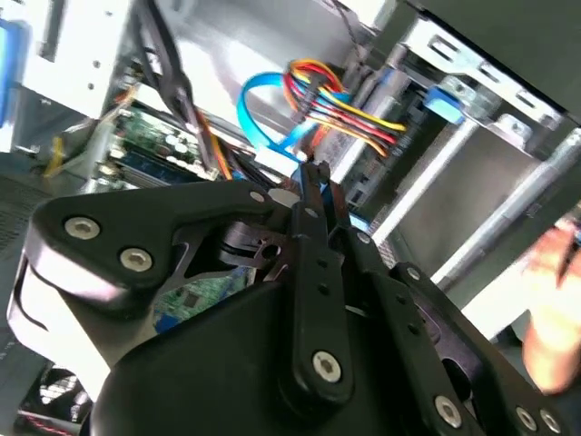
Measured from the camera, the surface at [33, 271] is 6.9 cm away.
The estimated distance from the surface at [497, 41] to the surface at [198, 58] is 23.4 cm.
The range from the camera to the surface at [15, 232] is 26.2 cm.
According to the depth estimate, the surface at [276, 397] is 6.3 cm from the camera.
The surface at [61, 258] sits 6.4 cm from the camera.
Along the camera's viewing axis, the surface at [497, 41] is 13.6 cm out.
